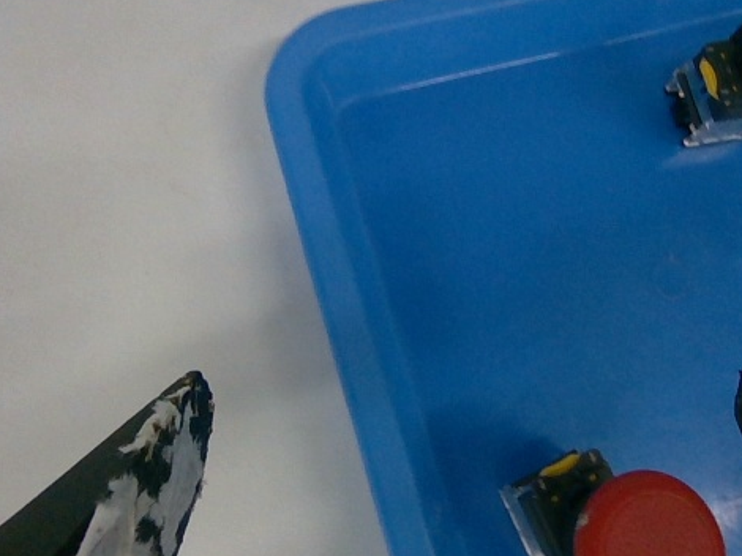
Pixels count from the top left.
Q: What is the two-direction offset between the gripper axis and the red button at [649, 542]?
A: right by 4.6 cm / down by 6.9 cm
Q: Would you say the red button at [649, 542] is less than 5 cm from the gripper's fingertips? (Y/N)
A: N
